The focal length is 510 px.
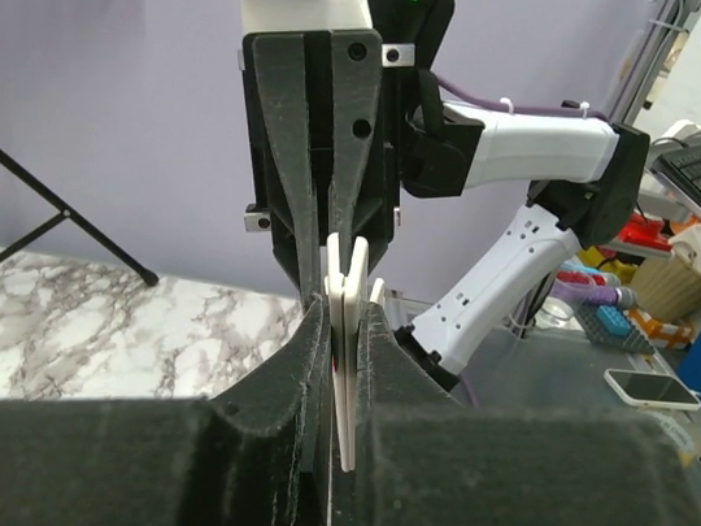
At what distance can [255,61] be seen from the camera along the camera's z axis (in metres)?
0.212

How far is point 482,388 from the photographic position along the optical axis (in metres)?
0.730

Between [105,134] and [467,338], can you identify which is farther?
[105,134]

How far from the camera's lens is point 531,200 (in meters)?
0.525

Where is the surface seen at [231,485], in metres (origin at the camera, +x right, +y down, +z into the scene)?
(-0.012, 0.022, 0.051)

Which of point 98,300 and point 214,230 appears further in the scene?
point 214,230

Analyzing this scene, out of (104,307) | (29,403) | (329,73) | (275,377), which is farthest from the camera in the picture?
(104,307)

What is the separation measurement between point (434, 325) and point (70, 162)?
570mm

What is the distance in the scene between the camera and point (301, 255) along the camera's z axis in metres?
0.193

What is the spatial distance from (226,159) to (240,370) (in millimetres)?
302

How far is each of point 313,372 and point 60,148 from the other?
0.768 m

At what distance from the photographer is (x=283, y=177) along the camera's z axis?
0.666 feet

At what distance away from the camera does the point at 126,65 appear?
2.200ft

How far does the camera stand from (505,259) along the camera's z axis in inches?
20.44

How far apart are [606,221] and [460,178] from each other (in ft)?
0.731

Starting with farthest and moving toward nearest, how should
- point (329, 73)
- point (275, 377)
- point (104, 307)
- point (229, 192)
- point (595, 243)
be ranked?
point (229, 192)
point (104, 307)
point (595, 243)
point (329, 73)
point (275, 377)

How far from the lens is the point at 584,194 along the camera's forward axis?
48.2 centimetres

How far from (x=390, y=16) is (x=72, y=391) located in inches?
20.71

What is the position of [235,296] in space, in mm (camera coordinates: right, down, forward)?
(-176, 52, 790)

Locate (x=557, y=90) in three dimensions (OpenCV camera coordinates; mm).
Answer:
(287, -239, 686)

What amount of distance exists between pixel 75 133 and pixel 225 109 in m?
0.214

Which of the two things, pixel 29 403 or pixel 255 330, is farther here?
pixel 255 330

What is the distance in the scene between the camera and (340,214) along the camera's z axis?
0.196m
